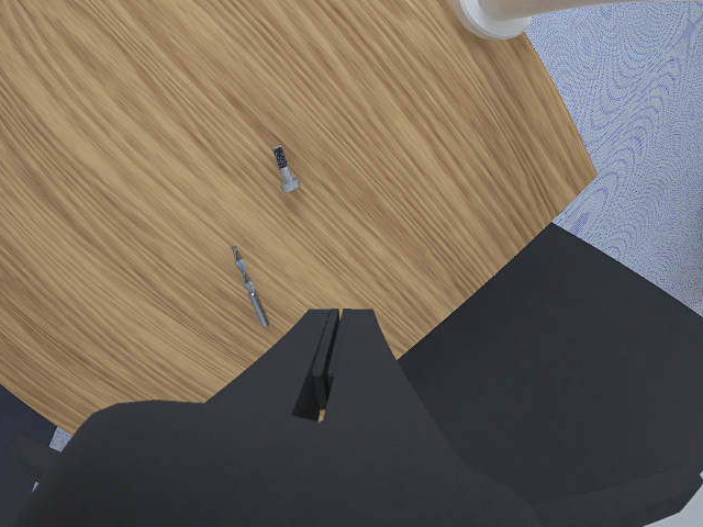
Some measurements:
Prompt: In the image from the wrist camera, what shift lines the gripper up on the bolt at (286, 171), in m?
Response: left: 0.085, up: 0.011

Prompt: how far in front of the tool tip is the drill bit at (250, 289), along the approach
Use m. Number only.
Response: 0.244

Prompt: Looking at the image, is the point at (183, 305) situated on the gripper's left or right?
Response: left

Prompt: Exercise: find the lateral displacement from the fingertips to the drill bit at (250, 289). Use m.
Response: left: 0.137

Prompt: how far sideways is the point at (63, 249) from the tool tip
Use m.
Response: left: 0.350

